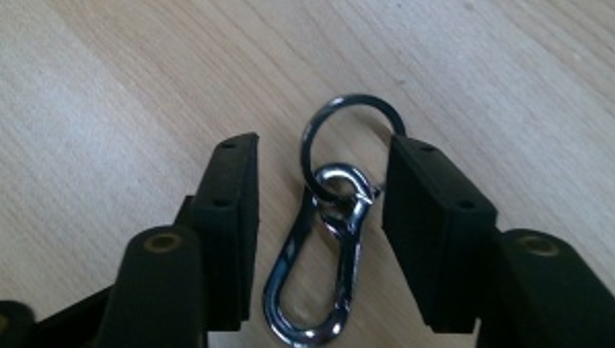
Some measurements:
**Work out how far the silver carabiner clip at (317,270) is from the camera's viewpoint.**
Approximately 12.3 cm.

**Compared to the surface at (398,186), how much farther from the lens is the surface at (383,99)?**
Looks like 3.1 cm.

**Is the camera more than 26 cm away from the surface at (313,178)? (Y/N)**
N

